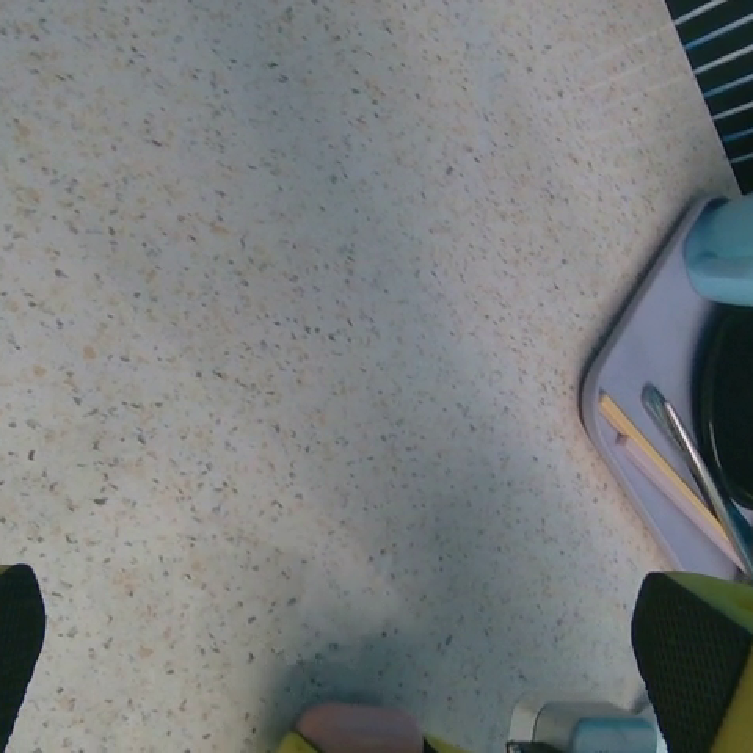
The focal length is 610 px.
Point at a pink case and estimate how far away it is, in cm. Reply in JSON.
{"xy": [360, 730], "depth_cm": 24.5}
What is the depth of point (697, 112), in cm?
42.8
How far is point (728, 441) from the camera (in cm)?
41.7
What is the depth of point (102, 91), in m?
0.22
